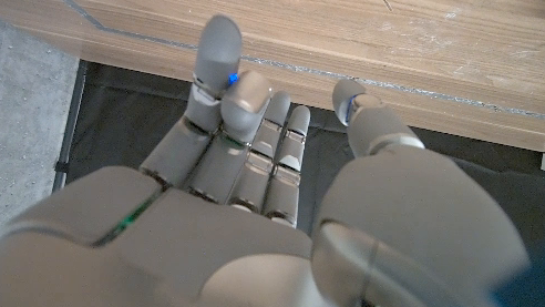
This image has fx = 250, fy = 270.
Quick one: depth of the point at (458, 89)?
0.379 m
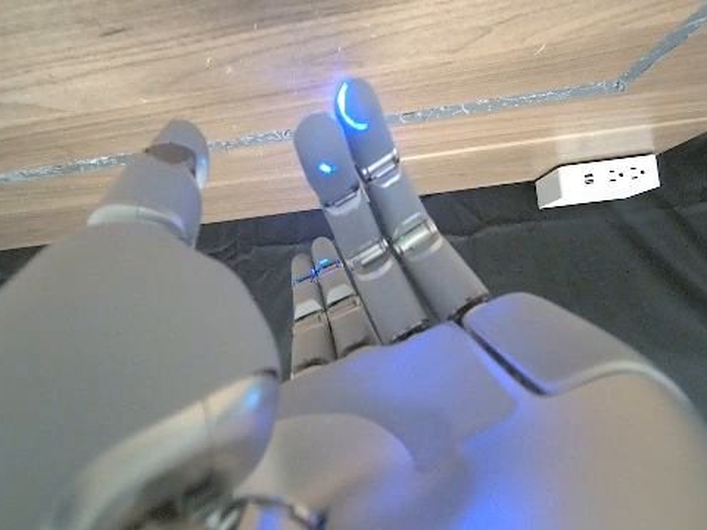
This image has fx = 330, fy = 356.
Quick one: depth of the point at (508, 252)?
0.537 m
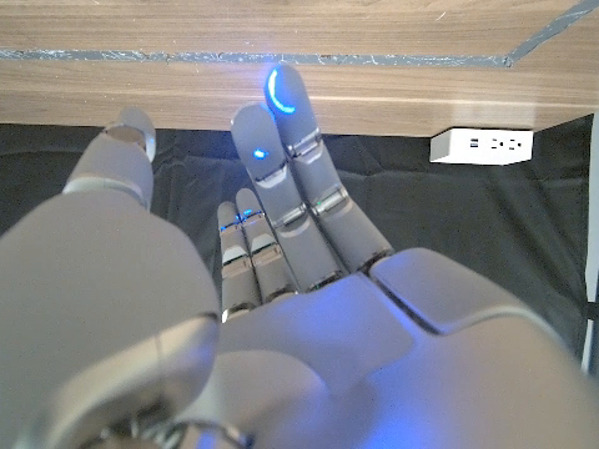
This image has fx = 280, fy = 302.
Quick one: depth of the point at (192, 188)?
0.545 m
